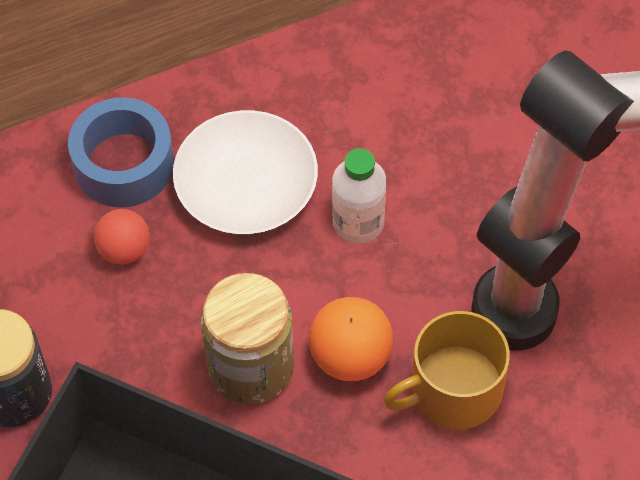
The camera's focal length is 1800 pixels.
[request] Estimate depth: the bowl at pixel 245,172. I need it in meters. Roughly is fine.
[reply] 1.9
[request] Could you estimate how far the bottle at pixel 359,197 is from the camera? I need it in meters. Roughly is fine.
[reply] 1.8
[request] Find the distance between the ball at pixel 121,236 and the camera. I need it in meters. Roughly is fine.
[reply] 1.8
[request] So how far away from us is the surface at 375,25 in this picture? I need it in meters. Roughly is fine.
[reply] 2.0
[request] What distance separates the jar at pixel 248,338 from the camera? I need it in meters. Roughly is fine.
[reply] 1.7
